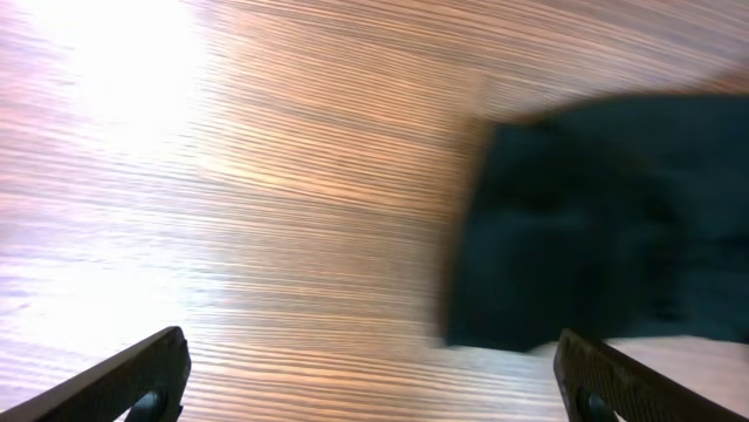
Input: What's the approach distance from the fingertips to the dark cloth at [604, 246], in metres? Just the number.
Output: 0.184
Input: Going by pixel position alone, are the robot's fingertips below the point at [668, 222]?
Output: yes
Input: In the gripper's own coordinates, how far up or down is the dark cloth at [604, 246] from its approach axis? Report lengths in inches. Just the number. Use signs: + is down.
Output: +3.2
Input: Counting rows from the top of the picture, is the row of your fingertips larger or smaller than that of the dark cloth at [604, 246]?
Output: larger
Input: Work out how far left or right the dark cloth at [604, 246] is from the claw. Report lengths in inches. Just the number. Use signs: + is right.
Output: +7.1
